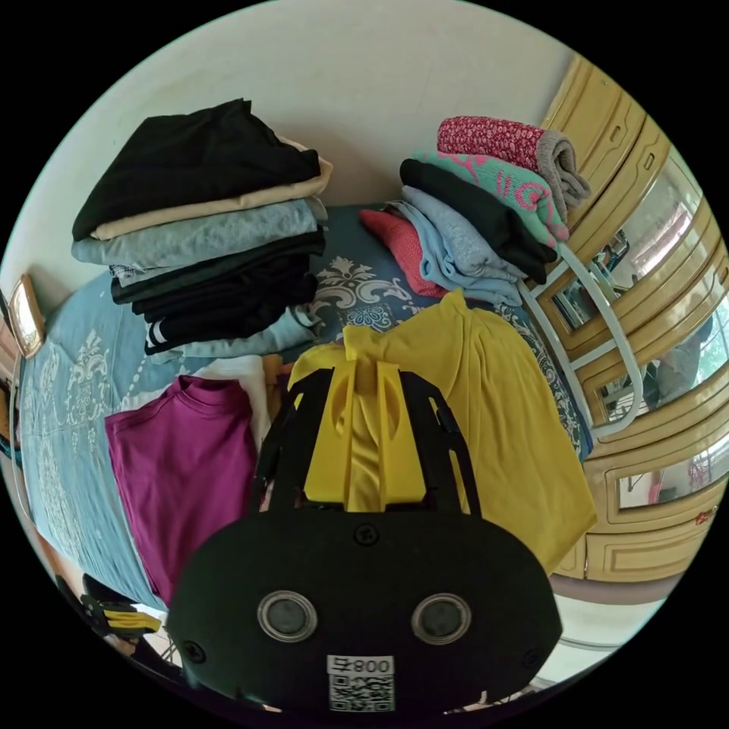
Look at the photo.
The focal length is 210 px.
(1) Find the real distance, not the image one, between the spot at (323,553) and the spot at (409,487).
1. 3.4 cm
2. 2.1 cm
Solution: 1
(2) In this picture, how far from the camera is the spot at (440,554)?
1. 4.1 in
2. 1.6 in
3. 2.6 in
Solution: 2
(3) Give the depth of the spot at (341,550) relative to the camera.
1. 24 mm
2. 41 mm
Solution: 2
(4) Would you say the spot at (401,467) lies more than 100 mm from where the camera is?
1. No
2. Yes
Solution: 1
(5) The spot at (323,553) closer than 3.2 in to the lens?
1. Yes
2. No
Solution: 1
